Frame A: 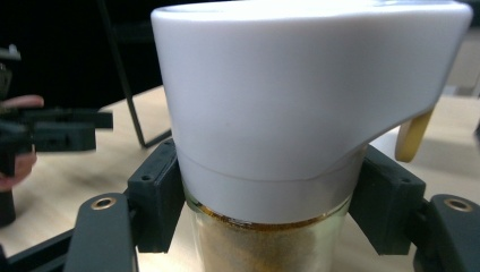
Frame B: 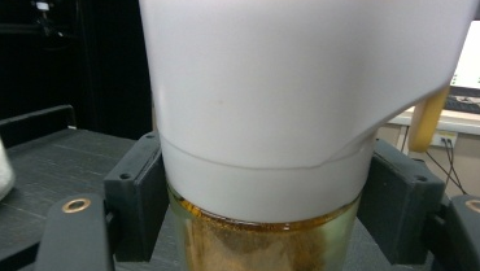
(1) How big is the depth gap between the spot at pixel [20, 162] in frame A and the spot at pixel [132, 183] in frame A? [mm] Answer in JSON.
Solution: {"result_mm": 143}
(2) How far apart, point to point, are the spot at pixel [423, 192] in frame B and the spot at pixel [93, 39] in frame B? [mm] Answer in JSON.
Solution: {"result_mm": 1377}
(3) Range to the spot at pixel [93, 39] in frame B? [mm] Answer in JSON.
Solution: {"result_mm": 1187}
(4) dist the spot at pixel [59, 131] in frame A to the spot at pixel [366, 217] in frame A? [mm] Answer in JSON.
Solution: {"result_mm": 215}
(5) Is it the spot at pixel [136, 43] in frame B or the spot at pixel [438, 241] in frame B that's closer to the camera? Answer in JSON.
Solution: {"result": "spot at pixel [438, 241] in frame B"}
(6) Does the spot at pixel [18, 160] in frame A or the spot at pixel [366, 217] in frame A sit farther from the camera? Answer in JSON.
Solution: {"result": "spot at pixel [18, 160] in frame A"}
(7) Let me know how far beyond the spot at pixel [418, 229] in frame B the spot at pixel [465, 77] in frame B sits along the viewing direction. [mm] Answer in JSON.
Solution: {"result_mm": 1313}
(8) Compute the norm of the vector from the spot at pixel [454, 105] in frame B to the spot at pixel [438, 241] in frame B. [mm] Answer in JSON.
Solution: {"result_mm": 1628}
